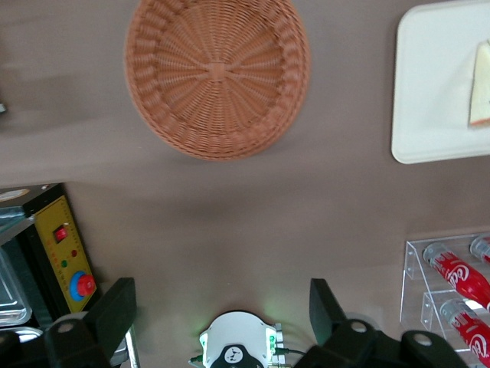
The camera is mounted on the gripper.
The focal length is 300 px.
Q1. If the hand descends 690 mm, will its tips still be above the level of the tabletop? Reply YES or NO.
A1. NO

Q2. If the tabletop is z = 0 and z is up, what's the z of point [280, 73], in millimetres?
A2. 15

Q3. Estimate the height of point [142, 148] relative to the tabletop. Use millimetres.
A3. 0

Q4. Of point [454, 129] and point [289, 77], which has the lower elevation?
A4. point [454, 129]

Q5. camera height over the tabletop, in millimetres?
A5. 557

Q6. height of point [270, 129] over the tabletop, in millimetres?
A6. 43

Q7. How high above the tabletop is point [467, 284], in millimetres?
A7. 122

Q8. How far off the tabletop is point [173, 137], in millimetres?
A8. 49

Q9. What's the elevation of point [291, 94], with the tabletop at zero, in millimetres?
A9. 45

